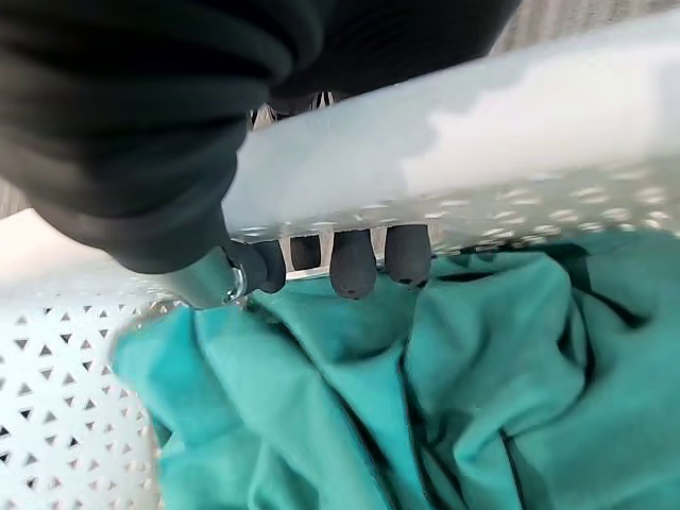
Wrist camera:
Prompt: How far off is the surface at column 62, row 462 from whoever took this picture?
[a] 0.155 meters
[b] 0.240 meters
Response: a

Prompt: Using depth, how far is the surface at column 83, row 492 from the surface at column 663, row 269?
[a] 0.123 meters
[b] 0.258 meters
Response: b

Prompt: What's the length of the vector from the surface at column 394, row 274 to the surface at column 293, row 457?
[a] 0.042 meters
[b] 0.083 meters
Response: b

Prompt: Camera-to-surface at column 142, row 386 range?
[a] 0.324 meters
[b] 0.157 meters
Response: b

